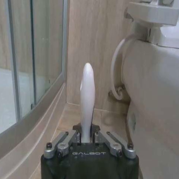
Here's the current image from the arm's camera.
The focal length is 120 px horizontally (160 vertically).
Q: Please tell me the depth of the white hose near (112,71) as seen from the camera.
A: 55.3 cm
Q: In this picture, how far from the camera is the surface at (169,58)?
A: 32.5 cm
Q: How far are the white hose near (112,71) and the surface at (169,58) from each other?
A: 25.0 cm
